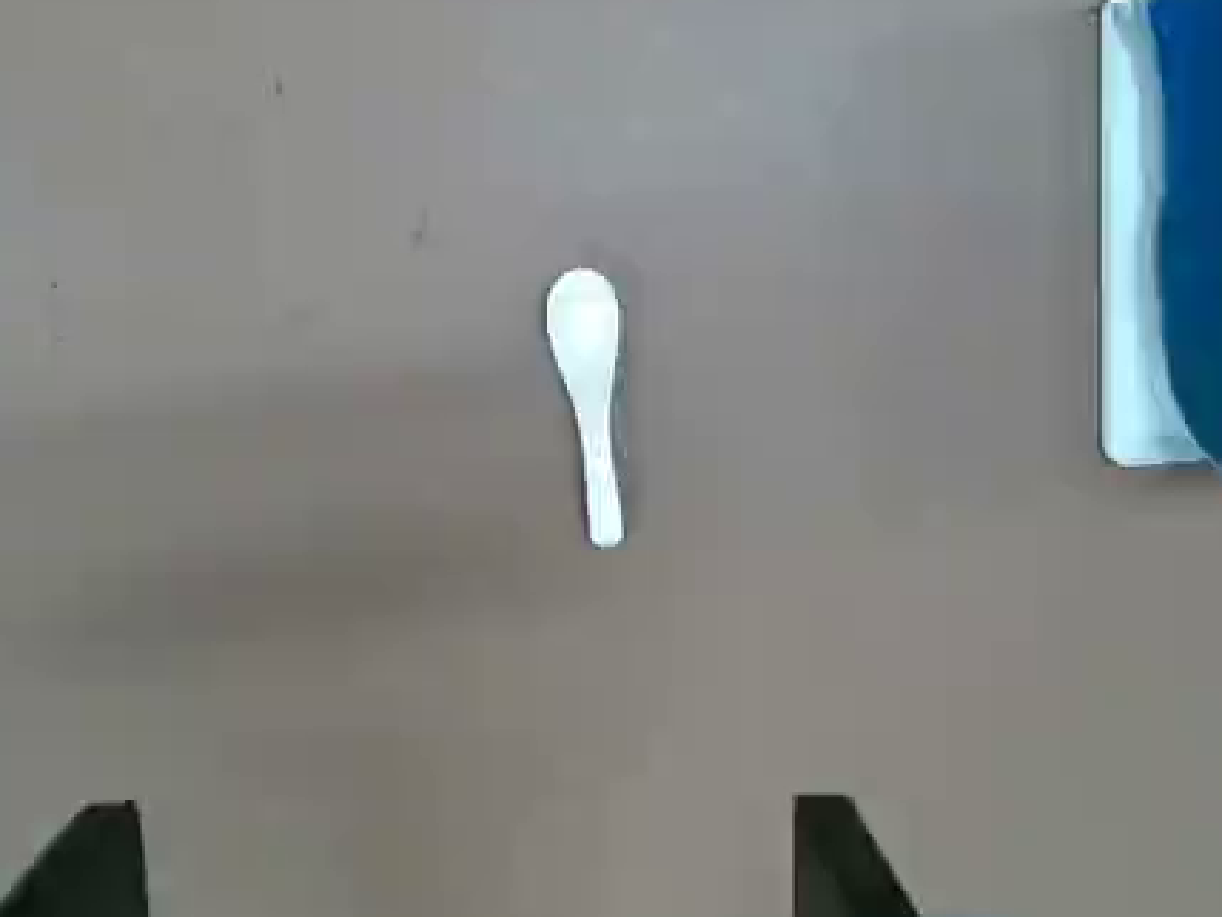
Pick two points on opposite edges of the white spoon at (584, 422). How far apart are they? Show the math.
Physical size ~ 14.1 cm
Endpoints: (583, 269), (586, 533)
Size in the image = sqrt((586 - 583)**2 + (533 - 269)**2) = 264 px
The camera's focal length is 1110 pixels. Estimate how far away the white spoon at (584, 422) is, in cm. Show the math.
Distance = focal length * physical size / size in the image = 1110 * 14.1 / 264 = 59.3 cm
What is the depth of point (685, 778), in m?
0.62
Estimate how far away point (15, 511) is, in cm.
59.4
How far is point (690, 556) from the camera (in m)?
0.59
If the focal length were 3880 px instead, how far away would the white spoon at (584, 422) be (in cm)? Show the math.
Distance = focal length * physical size / size in the image = 3880 * 14.1 / 264 = 207.2 cm
